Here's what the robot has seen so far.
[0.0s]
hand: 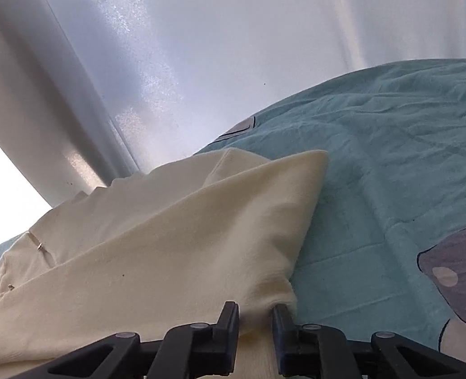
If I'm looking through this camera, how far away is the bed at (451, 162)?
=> 0.20 meters
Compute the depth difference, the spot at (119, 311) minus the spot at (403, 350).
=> 0.15 meters
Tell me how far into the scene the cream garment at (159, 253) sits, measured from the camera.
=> 0.24 meters
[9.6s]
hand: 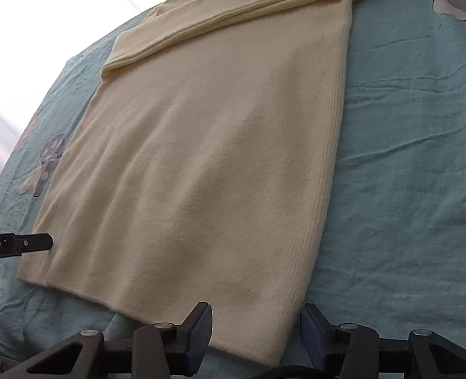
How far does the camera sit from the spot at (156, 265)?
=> 0.21 meters
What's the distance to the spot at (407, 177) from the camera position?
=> 0.16 meters
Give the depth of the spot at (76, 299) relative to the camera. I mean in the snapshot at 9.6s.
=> 0.26 meters
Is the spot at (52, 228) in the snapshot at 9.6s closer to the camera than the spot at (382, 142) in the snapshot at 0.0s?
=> Nope
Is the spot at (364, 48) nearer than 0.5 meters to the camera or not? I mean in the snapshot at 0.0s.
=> Yep
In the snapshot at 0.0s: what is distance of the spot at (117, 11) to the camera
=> 0.35 meters
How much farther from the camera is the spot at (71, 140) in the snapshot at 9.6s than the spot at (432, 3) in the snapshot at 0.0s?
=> 0.10 meters
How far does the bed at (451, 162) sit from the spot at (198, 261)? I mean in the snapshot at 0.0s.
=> 0.19 meters
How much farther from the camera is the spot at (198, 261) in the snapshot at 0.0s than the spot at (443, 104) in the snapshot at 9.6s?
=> 0.04 meters
